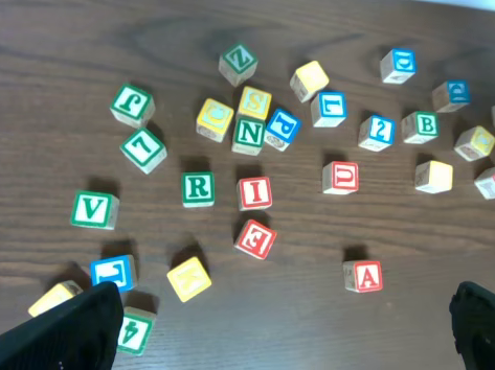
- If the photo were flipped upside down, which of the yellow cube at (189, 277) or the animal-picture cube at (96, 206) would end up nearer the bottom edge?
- the animal-picture cube
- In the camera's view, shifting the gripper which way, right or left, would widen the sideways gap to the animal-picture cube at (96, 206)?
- right
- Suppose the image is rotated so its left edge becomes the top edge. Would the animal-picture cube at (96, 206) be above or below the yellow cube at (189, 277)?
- above
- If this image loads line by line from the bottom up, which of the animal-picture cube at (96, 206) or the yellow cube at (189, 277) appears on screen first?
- the yellow cube
